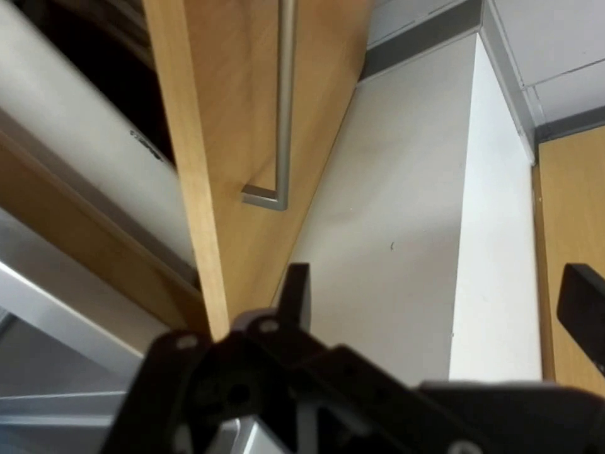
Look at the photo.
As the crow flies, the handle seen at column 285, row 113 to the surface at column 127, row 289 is twenty-eight centimetres.
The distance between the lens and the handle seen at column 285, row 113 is twenty-eight centimetres.
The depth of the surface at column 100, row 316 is forty-three centimetres.
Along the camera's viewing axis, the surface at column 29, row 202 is forty-two centimetres out.
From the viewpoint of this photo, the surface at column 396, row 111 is seventy-seven centimetres away.
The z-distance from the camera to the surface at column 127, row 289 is forty-seven centimetres.
